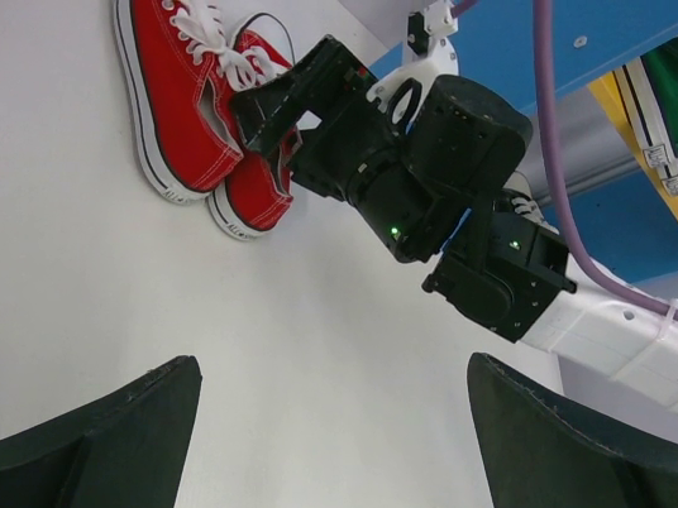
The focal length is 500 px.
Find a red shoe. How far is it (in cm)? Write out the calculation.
Position in the image: (172, 43)
Edge pixels: (132, 105), (229, 87)
Span in the image = √((229 - 132)² + (105 - 87)²) = 99 px
Real span ≈ 7.8 cm
Depth = focal length × real span / span in the image = 500 × 7.8 / 99 = 39.4 cm
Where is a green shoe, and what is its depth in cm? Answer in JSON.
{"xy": [672, 89], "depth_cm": 45.5}
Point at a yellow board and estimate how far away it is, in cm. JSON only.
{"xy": [605, 87], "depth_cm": 44.5}
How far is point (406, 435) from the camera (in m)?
0.54
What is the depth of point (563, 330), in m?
0.33
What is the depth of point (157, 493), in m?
0.11
